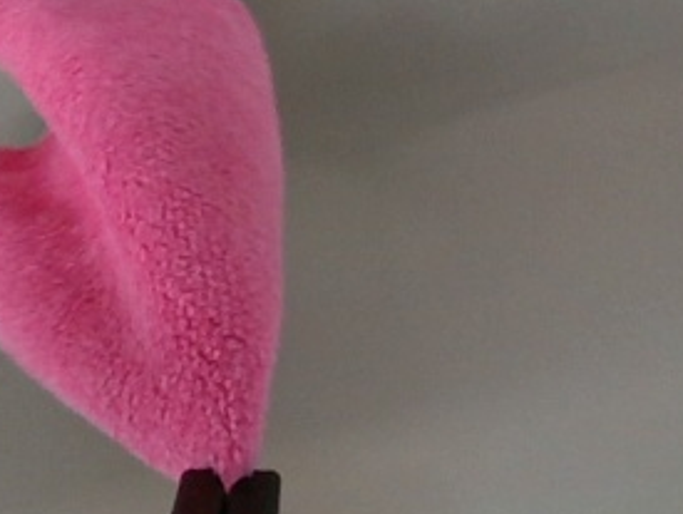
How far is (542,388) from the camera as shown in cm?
56.1

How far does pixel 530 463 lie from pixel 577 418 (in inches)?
1.54

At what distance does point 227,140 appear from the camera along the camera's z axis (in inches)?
7.65

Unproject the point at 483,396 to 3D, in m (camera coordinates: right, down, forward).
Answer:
(0.079, 0.078, 0.560)

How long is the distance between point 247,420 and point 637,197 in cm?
39.0

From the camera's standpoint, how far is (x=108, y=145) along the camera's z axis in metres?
0.19

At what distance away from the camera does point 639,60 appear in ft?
1.57

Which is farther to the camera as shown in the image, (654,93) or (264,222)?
(654,93)

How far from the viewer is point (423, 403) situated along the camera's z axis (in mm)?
557

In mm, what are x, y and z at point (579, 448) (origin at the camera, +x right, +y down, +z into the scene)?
(138, 110, 583)

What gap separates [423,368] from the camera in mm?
547

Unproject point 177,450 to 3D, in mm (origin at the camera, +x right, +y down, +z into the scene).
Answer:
(-28, 33, 167)

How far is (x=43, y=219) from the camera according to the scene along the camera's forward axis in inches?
8.49

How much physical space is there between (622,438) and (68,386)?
0.46 metres

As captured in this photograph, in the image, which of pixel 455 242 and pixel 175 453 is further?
pixel 455 242

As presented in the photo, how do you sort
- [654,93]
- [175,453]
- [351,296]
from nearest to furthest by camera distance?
[175,453] < [654,93] < [351,296]

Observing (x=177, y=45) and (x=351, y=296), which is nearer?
(x=177, y=45)

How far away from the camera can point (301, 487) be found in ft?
1.89

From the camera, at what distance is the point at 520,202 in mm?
507

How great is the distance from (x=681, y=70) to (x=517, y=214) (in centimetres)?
10.9

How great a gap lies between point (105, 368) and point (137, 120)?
0.163 feet

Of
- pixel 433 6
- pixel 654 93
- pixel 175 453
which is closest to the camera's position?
pixel 175 453
